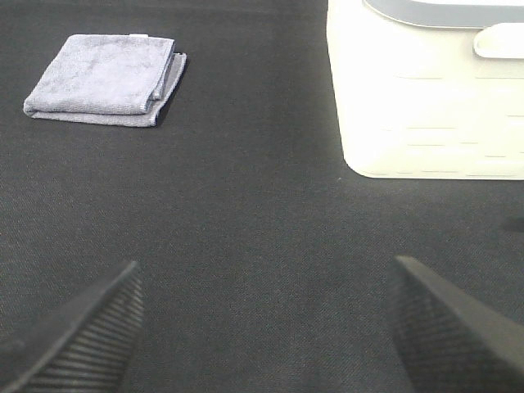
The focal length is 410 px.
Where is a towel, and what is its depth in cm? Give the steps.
Position in the image: (104, 79)
Edges: (44, 72), (176, 84)
Size in the image = √((176 - 44)² + (84 - 72)²) = 133 px
Physical size ≈ 15.8 cm
Depth = focal length × physical size / size in the image = 410 × 15.8 / 133 = 48.7 cm
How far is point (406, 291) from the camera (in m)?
0.107
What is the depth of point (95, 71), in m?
0.510
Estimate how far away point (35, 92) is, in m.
0.485
